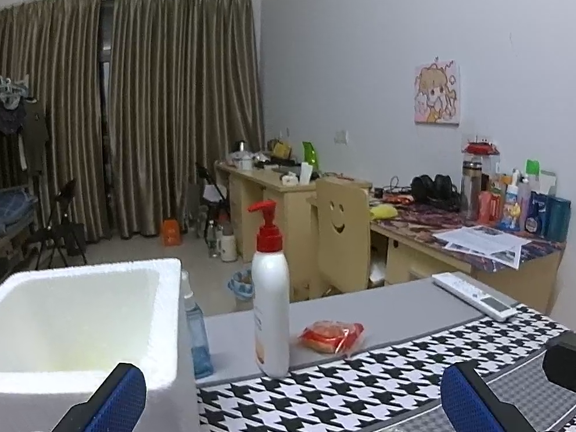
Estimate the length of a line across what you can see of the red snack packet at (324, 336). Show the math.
Physical span ≈ 7.6 cm
Opposite edges: (300, 335), (358, 339)
Apparent span = √((358 − 300)² + (339 − 335)²) = 58 px
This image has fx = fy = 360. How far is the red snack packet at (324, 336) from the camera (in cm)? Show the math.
Distance from the camera = focal length × physical span ÷ apparent span = 360 × 7.6 ÷ 58 = 47.2 cm
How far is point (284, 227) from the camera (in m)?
1.956
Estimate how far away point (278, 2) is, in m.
2.887
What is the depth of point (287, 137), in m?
3.168
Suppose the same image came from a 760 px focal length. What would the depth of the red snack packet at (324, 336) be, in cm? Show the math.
Distance from the camera = focal length × physical span ÷ apparent span = 760 × 7.6 ÷ 58 = 99.6 cm
